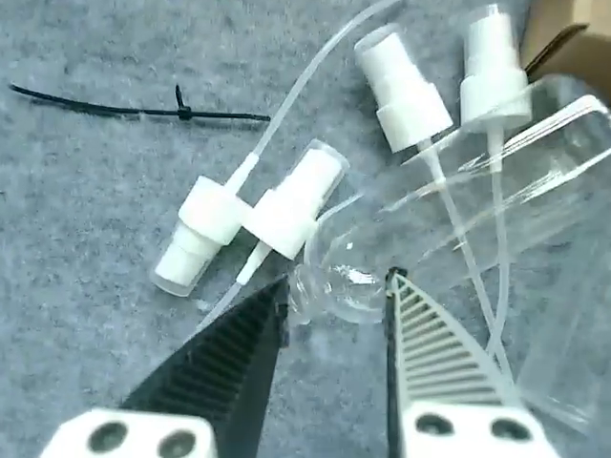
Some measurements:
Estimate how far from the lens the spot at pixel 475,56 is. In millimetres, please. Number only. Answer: 151
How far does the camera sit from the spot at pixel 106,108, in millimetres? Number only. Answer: 177
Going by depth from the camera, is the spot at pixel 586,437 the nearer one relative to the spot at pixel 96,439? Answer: nope
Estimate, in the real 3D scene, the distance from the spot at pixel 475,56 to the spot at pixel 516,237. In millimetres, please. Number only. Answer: 64
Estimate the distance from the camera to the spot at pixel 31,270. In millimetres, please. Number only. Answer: 177
